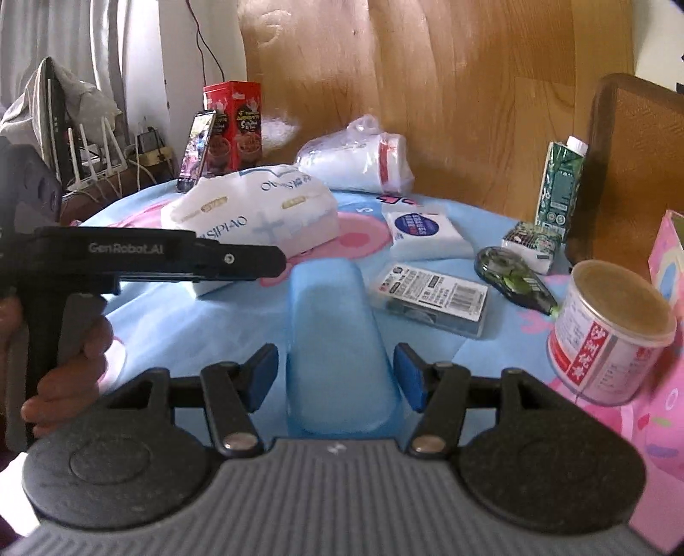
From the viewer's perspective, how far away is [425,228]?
11.97 inches

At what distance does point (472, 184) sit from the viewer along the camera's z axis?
1.431ft

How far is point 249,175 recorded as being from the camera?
0.876 feet

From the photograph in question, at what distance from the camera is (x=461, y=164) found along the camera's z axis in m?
0.436

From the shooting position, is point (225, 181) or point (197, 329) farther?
point (225, 181)

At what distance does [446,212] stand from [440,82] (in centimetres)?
20.8

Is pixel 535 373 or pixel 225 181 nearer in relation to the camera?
pixel 535 373

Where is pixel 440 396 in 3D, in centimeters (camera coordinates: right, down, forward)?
(2.7, 3.0, 7.2)

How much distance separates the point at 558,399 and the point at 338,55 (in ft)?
1.924

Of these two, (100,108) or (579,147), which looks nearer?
(579,147)

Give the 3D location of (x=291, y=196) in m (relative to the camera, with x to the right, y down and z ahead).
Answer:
(-0.037, -0.069, 0.276)

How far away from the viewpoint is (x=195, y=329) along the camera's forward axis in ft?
0.704

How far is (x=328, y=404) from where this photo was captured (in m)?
0.103

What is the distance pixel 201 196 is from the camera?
0.237 m

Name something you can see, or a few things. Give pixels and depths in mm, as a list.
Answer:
- bench [180,325]: 218 mm
- tissue pack [257,218]: 253 mm
- blue case [338,342]: 126 mm

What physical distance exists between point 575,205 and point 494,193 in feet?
0.449

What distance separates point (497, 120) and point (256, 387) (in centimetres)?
44.8

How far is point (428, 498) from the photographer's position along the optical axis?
0.042 m
